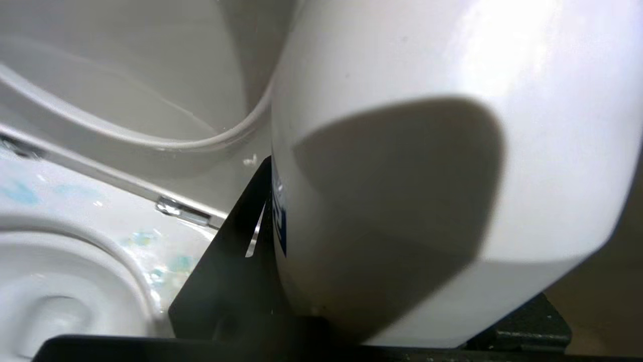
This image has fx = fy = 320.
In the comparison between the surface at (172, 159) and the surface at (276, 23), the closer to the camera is the surface at (276, 23).
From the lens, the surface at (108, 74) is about 23.6 centimetres away.
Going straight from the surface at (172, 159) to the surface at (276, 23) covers 15.2 centimetres.
